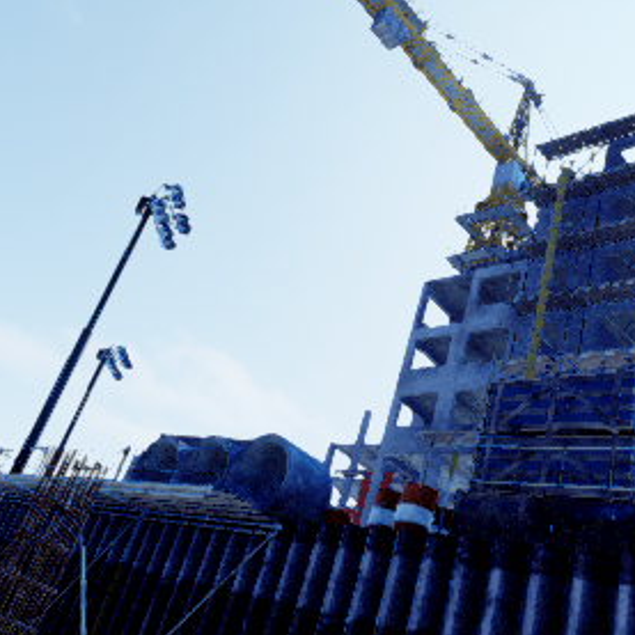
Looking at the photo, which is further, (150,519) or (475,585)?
(150,519)

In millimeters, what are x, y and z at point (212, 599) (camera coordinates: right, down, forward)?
(-1714, 4486, 11855)

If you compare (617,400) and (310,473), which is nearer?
(617,400)

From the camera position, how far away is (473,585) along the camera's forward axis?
29.8 feet

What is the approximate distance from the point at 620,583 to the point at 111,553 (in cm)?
994

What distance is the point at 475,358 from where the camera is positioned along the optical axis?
161ft

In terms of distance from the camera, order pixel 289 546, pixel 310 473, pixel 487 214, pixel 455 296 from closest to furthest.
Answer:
pixel 289 546 → pixel 310 473 → pixel 455 296 → pixel 487 214

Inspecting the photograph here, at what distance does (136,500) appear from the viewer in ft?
44.8

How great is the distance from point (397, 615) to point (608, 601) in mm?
2693

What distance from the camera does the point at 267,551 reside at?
11.6 m

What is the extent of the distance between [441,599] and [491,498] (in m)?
1.68

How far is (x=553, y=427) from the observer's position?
1046 cm

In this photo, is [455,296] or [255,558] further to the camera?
[455,296]

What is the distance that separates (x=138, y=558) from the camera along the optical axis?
13782 mm

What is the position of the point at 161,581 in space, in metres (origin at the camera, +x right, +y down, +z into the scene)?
(-2.76, 4.60, 12.96)

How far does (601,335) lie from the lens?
4078 centimetres

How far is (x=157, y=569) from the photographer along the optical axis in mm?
13356

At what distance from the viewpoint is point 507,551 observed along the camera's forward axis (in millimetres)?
8947

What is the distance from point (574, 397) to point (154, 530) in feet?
26.6

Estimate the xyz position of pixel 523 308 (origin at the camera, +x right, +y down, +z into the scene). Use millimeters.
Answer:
(11643, -576, 42314)

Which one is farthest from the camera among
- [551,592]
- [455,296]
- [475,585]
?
[455,296]

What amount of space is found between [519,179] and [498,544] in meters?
66.2

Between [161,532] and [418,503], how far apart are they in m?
5.27
